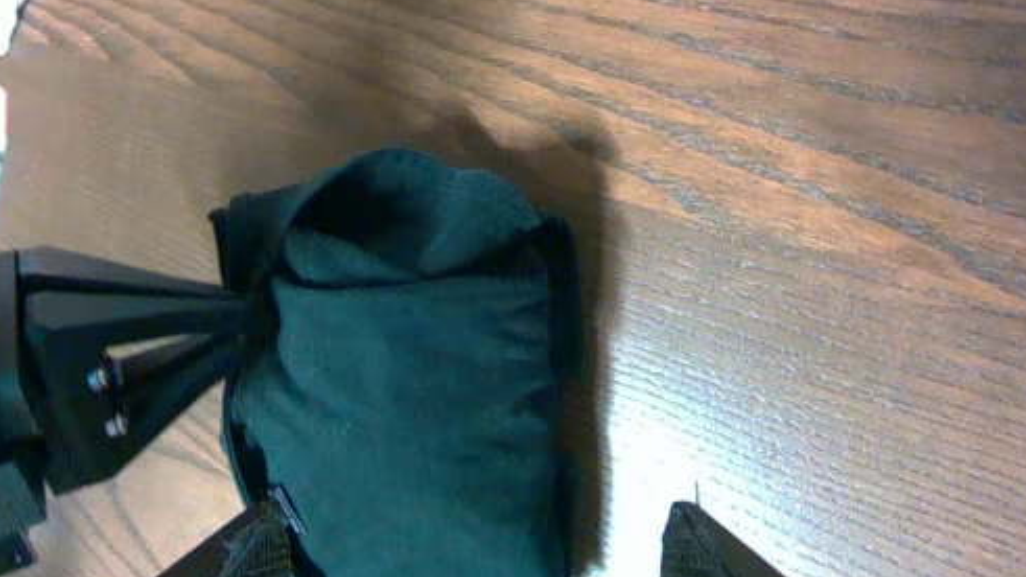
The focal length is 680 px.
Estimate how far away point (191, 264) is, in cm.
35.2
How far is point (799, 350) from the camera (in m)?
0.220
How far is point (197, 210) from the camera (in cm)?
35.0
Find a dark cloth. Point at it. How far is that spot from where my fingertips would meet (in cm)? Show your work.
Where the fingertips would meet: at (473, 555), depth ≈ 9.5 cm
Dark cloth: at (404, 260), depth ≈ 22.5 cm
Ahead = object depth - fingertip depth = 22.5 - 9.5 = 13.0 cm
Right of the fingertips ≈ -2.3 cm
Down from the fingertips ≈ -5.0 cm
Total distance = √(ahead² + right² + down²) = √(13.0² + (-2.3)² + (-5.0)²) = 14.1 cm
